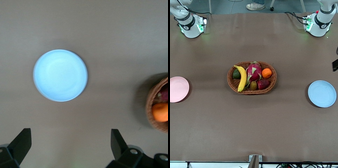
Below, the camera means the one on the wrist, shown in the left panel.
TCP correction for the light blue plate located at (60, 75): left by 66 millimetres / up by 69 millimetres
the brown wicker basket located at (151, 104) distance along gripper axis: 331 millimetres
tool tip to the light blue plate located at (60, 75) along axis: 372 millimetres
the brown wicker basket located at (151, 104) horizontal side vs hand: right
